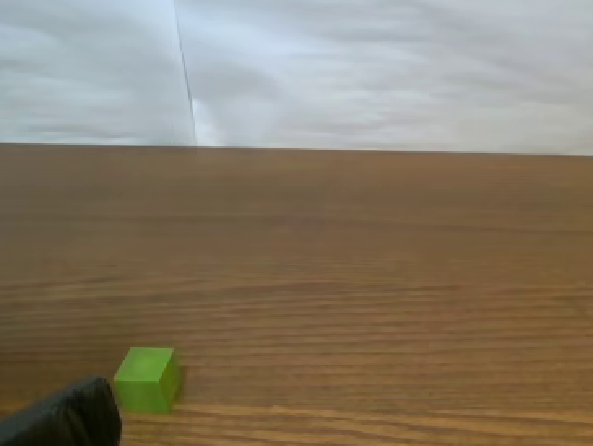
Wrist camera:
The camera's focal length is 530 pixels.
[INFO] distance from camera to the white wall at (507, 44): 55.5 cm.
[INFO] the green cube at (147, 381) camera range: 31.4 cm.
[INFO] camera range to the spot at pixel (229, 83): 63.1 cm.
